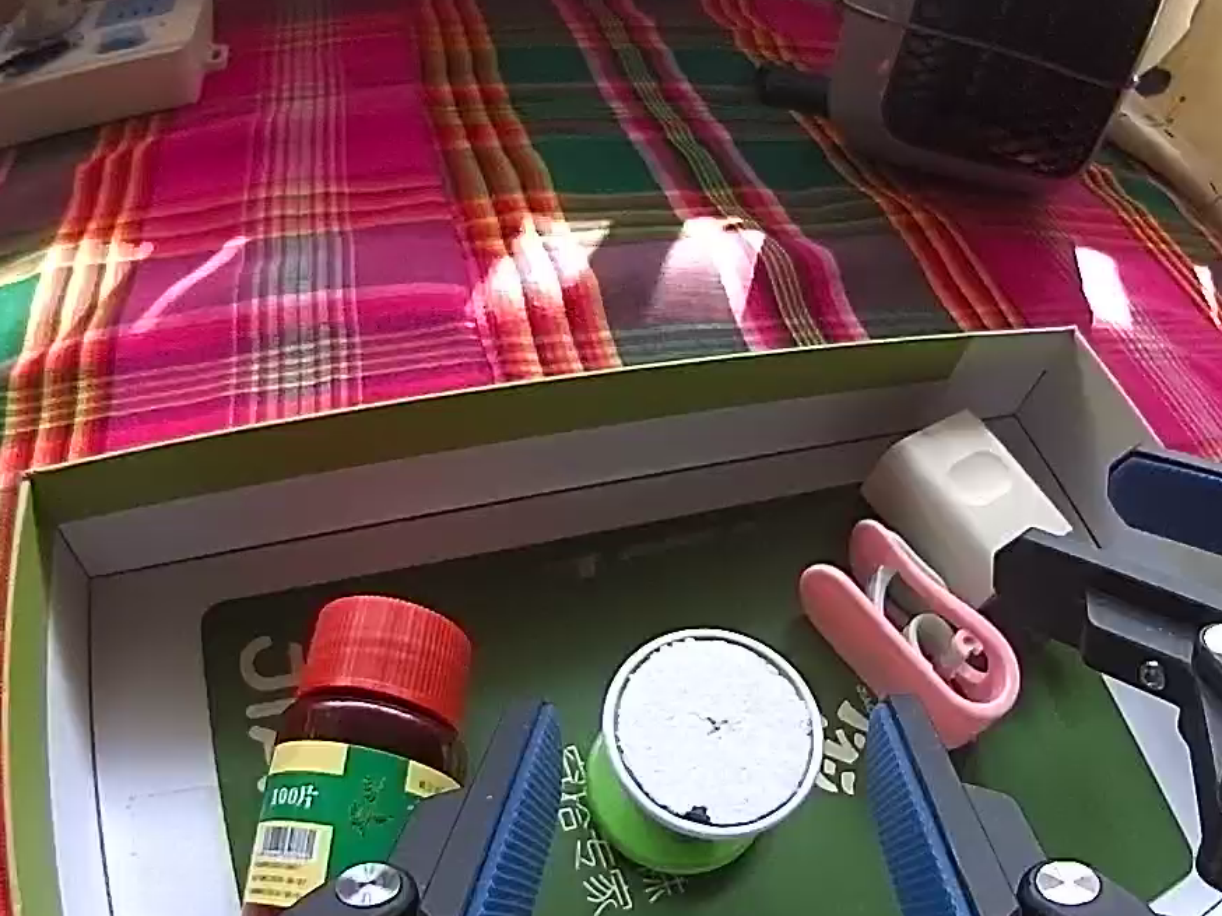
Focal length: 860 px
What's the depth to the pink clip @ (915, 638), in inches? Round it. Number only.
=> 7
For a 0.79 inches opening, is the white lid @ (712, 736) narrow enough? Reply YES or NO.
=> NO
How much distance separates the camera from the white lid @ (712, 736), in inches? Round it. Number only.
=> 5
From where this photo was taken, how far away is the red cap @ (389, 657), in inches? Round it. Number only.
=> 5
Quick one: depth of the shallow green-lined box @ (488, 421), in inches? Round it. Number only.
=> 6
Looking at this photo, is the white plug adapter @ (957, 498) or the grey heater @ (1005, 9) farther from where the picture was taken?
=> grey heater
